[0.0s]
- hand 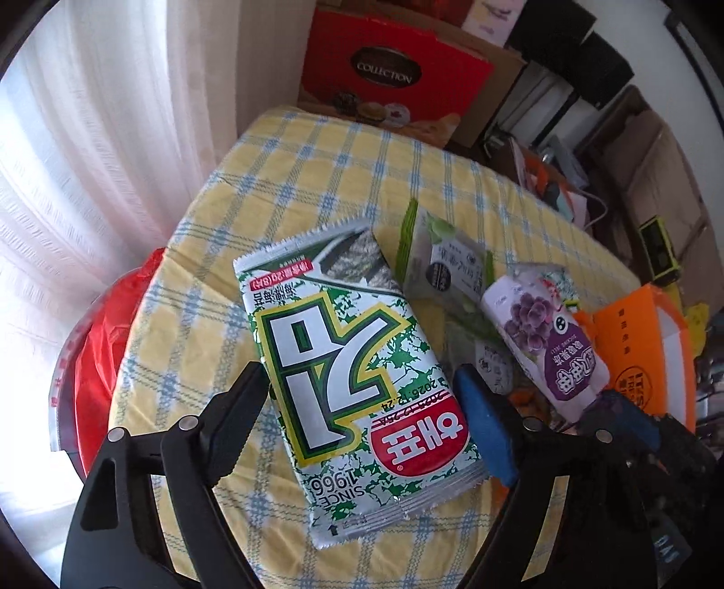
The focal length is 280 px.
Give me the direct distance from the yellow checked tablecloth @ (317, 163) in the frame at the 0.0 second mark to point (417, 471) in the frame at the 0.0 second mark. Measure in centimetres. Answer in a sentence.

It comes to 19.8 centimetres.

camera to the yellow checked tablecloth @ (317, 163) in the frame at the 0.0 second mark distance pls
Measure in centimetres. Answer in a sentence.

Its depth is about 18.9 centimetres.

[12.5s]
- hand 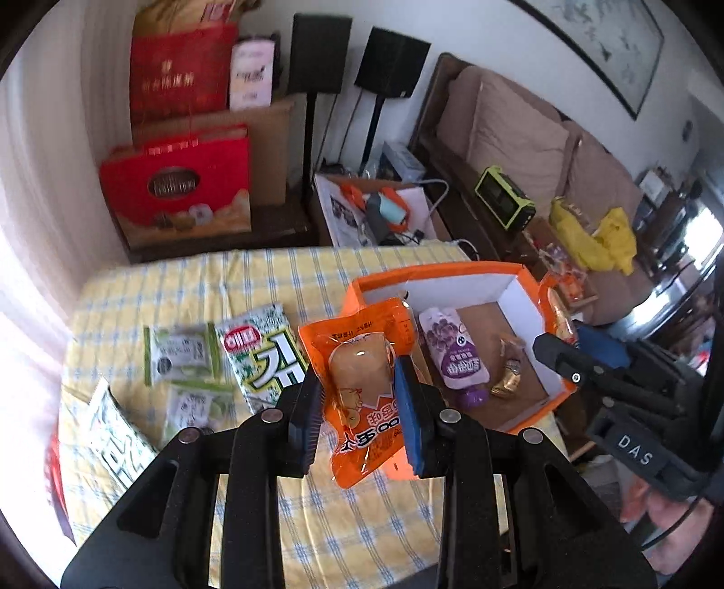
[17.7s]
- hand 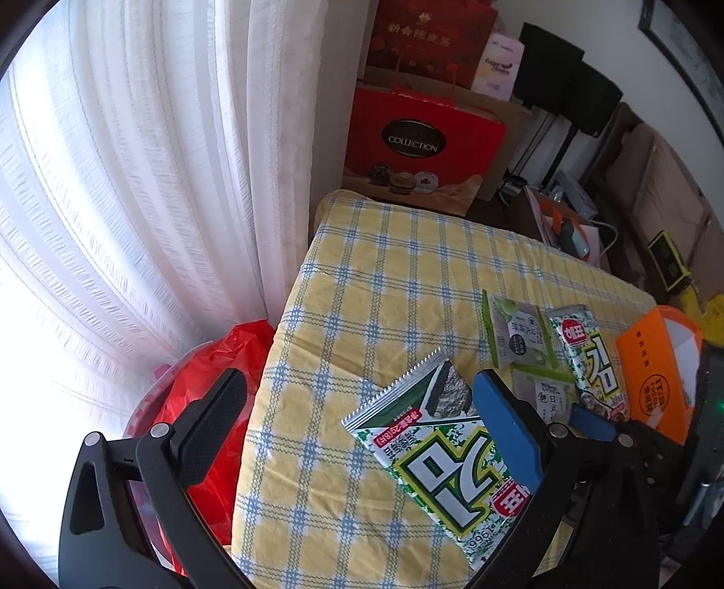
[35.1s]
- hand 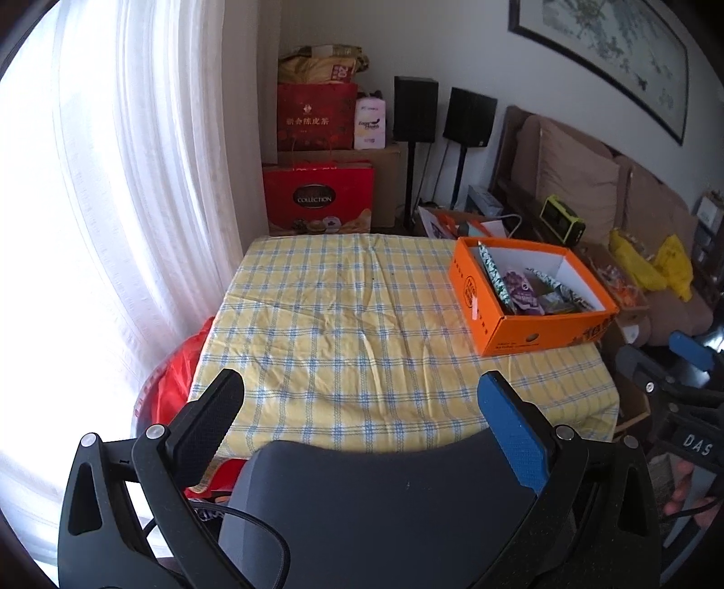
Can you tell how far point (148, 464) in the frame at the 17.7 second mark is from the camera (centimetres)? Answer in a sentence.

It's 4.6 centimetres away.

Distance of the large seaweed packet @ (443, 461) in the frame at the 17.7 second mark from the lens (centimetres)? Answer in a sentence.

That's 13.8 centimetres.

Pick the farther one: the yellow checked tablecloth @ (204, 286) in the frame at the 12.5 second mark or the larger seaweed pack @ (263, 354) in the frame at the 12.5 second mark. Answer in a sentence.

It would be the yellow checked tablecloth.

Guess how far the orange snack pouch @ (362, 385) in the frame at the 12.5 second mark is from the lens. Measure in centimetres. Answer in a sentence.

That's 10.6 centimetres.

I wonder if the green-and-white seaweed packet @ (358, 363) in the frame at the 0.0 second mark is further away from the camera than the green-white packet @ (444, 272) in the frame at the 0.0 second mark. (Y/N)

N

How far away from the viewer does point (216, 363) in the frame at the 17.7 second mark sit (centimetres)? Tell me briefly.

Estimated at 27.8 centimetres.

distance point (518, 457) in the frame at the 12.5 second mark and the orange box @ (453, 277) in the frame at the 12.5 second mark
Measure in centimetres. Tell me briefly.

Straight line: 26.1 centimetres.

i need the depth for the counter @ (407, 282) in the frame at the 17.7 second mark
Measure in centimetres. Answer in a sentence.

The counter @ (407, 282) in the frame at the 17.7 second mark sits about 23.0 centimetres away.

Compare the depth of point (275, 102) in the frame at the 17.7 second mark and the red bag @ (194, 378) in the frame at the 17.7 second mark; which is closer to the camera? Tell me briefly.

Closer: point (275, 102) in the frame at the 17.7 second mark

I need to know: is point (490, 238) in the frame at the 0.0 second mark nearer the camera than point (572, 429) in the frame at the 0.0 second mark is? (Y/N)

N

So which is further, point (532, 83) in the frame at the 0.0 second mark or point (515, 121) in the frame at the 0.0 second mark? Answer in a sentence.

My answer is point (515, 121) in the frame at the 0.0 second mark.

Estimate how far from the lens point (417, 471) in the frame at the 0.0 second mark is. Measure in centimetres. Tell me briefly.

8.4 centimetres.

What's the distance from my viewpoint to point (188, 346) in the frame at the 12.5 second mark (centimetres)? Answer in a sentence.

Its depth is about 23.5 centimetres.

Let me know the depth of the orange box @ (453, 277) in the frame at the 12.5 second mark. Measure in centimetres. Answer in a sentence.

I'd say 30.5 centimetres.

